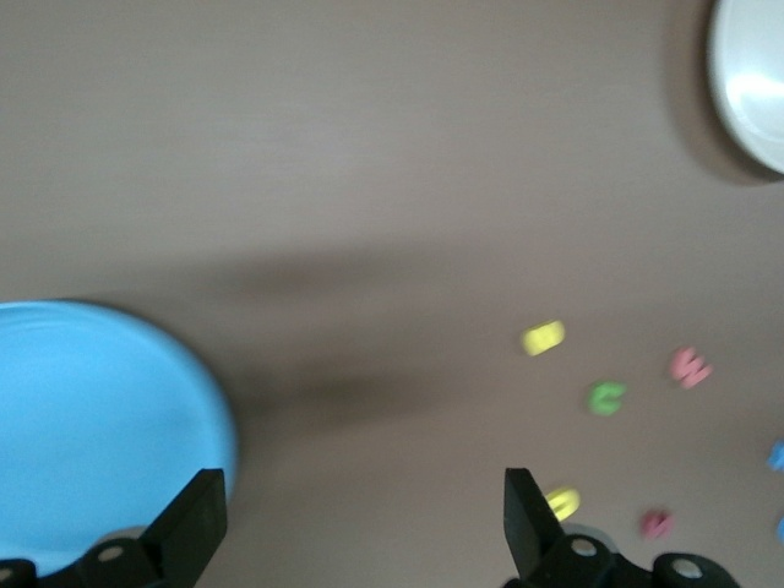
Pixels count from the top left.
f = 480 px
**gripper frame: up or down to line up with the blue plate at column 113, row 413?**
down

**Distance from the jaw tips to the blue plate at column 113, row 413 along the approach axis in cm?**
~12.9 centimeters

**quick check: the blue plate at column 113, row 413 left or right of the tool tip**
left

